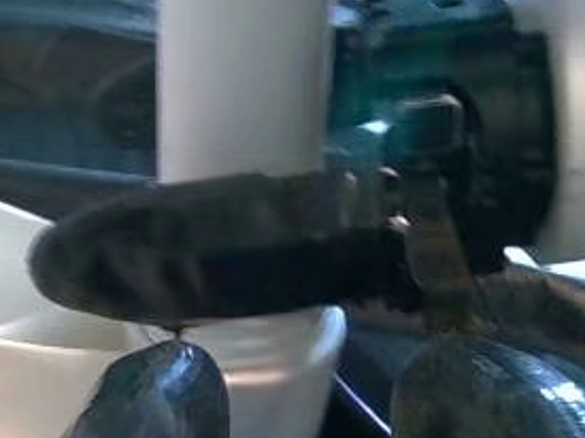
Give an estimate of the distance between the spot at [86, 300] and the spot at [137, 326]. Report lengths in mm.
About 15 mm
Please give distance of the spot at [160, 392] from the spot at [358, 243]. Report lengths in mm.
About 92 mm
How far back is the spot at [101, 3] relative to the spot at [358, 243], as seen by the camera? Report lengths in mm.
About 285 mm
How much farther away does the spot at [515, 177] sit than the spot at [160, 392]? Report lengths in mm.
About 90 mm
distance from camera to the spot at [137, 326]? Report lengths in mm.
About 185 mm
